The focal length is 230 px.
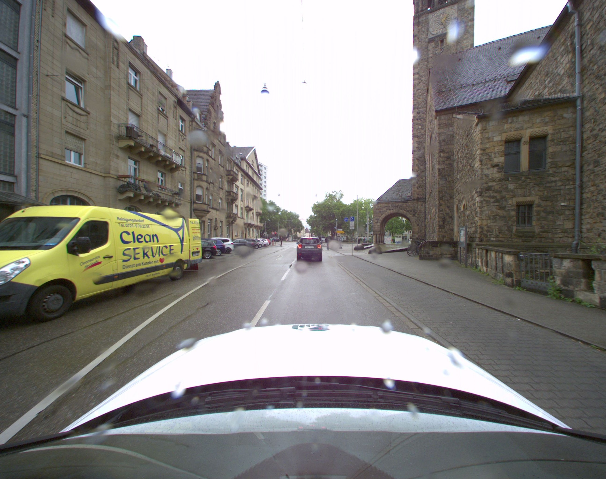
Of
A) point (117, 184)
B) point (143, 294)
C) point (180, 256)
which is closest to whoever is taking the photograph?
point (143, 294)

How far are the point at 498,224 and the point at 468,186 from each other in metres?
3.15

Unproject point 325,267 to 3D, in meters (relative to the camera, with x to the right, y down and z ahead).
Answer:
(0.97, 1.52, 12.03)

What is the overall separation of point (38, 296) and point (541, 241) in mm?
15595

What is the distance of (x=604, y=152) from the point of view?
7663mm

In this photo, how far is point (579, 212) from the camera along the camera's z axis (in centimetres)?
877

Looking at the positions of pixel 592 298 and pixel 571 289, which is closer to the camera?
pixel 592 298

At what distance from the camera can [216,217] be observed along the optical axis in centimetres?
3447

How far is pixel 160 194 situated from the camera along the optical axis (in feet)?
67.9

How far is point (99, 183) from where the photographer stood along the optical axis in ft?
49.6

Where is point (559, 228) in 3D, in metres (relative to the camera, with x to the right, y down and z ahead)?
(10.15, -0.37, 9.11)

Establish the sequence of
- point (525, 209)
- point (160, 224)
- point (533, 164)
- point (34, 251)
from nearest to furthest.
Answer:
point (34, 251), point (160, 224), point (533, 164), point (525, 209)

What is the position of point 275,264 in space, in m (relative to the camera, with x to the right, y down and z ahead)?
(-1.83, 1.52, 13.12)

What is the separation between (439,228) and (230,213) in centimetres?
3167

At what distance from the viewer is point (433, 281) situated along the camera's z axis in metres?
7.63

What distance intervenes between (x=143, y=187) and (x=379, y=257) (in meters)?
19.4

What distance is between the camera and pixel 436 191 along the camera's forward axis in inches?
691

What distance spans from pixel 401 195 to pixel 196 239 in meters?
30.4

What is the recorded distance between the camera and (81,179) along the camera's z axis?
13955mm

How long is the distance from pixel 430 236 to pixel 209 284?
2246 cm

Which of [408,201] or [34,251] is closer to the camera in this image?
[34,251]

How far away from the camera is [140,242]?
682 centimetres

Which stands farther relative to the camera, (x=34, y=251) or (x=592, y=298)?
(x=592, y=298)
